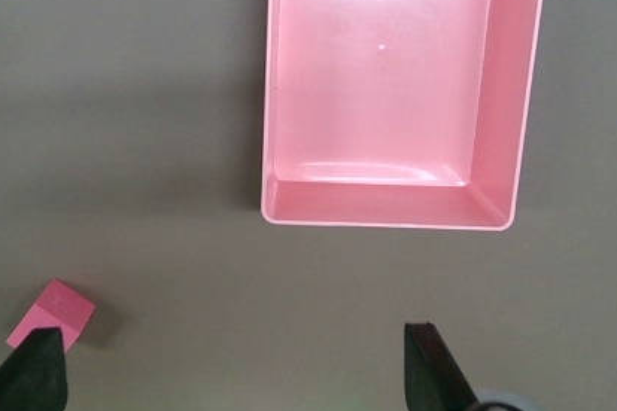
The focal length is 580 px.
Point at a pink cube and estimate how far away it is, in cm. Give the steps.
Pixel: (58, 307)
Edges: (30, 308), (75, 342)
Size in the image = sqrt((75 - 30)**2 + (342 - 308)**2) = 56 px
True size ~ 5.9 cm
Distance = focal length * true size / size in the image = 580 * 5.9 / 56 = 61.1 cm
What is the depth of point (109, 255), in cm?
66.3
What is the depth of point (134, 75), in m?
0.62
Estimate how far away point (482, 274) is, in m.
0.67
